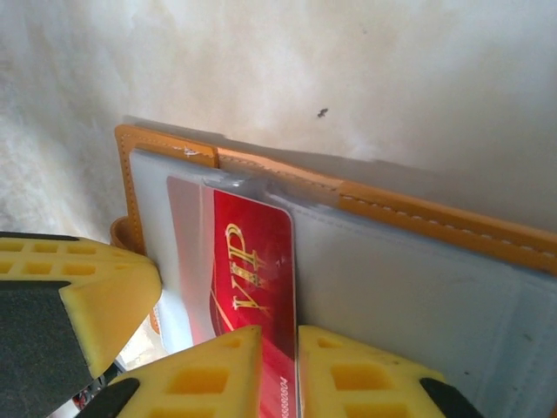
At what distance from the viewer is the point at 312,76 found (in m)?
0.078

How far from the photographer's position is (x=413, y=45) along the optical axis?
63 millimetres

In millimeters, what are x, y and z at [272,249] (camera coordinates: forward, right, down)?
(88, -1, 9)

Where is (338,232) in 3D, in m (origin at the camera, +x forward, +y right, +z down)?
(0.076, 0.013, 0.004)

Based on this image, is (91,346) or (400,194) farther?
(91,346)

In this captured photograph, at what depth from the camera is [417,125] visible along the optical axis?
0.067m

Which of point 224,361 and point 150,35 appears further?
point 150,35

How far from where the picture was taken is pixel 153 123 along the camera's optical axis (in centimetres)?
12.3

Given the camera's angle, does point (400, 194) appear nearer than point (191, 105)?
Yes

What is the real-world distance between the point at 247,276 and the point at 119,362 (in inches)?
8.10

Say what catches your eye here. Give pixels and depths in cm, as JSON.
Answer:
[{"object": "red card", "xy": [252, 261], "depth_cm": 9.4}]

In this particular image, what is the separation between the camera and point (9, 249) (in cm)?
12.6

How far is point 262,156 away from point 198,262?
0.044 metres

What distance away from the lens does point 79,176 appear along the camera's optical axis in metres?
0.183

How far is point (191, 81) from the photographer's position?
10.4 cm

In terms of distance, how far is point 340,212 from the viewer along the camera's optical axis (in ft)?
0.252

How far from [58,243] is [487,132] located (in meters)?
0.146

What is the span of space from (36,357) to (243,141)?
0.298ft
